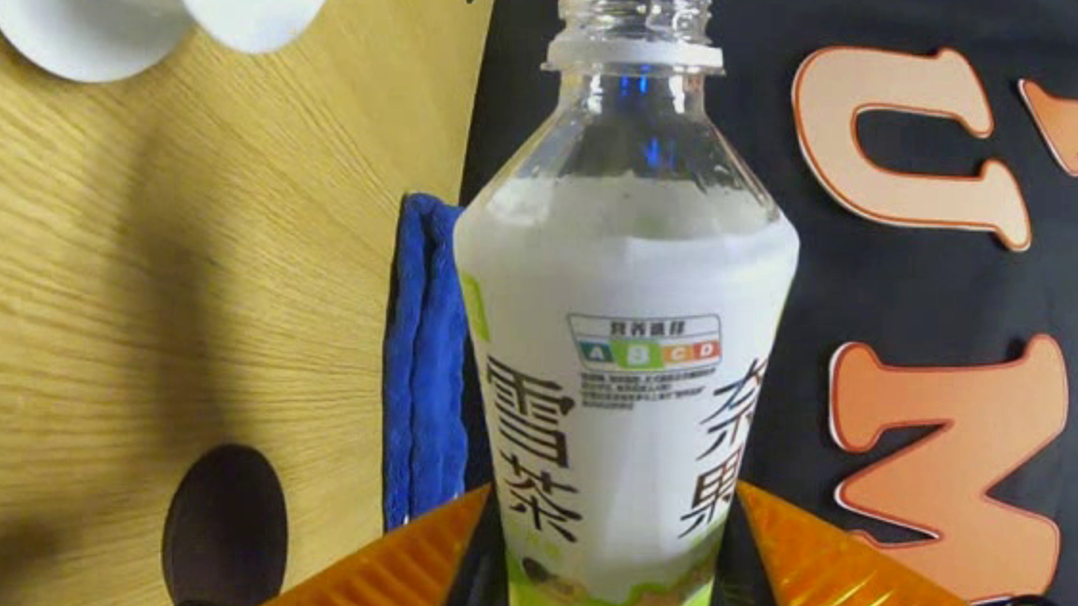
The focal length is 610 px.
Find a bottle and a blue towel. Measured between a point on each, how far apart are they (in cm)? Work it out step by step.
Bottle: at (624, 234), depth: about 7.5 cm
Blue towel: at (427, 304), depth: about 40.5 cm
Gap across the image: about 14.1 cm
Depth gap = 40.5 - 7.5 = 33.0 cm
Straight-line distance = sqrt(gap across the image^2 + depth gap^2) = sqrt(14.1^2 + 33.0^2) = 35.9 cm
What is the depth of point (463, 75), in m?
0.579
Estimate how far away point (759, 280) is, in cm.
7.8
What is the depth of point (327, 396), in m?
0.281
